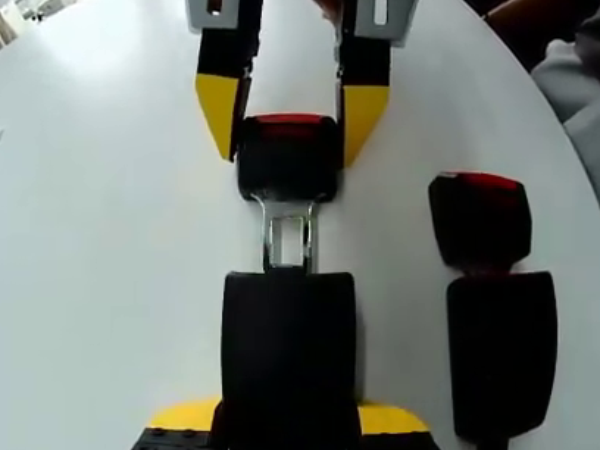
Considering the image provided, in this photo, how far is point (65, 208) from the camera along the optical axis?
0.16 m

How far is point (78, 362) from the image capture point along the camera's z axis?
117mm

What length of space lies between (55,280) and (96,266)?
33mm

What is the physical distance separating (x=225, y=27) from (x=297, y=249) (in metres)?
0.11

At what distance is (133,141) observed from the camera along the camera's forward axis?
0.586 feet

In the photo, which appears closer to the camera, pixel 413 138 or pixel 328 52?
pixel 413 138

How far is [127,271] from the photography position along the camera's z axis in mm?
139

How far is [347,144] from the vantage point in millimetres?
148

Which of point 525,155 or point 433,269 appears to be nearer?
point 433,269

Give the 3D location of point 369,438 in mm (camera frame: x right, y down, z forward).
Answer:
(21, 59, 71)

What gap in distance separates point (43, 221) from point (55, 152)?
2.56 inches

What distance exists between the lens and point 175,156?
17.0 centimetres

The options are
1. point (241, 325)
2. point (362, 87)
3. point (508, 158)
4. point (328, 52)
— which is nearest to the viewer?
point (241, 325)

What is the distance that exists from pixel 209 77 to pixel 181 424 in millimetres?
135

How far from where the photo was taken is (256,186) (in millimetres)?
144

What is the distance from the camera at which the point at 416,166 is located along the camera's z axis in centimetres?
16.2

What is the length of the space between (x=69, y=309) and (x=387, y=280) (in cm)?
16.5

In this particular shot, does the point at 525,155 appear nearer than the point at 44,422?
No

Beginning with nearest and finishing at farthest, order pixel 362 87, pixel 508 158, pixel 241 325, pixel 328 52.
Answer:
1. pixel 241 325
2. pixel 362 87
3. pixel 508 158
4. pixel 328 52

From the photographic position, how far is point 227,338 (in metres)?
0.10

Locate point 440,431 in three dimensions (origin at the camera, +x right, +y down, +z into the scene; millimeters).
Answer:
(63, 87, 103)

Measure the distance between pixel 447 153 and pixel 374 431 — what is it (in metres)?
0.15

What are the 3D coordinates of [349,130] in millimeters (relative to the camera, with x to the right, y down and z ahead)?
(23, -45, 142)
